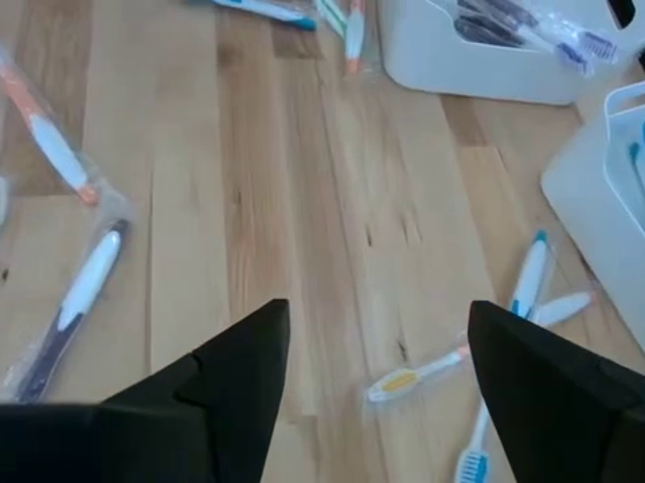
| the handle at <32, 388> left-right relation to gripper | Left. |
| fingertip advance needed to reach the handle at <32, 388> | 85 mm. |
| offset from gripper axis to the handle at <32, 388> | 166 mm to the left, then 92 mm down. |
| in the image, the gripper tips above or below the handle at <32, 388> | Above. |
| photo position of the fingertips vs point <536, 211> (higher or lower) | Lower. |
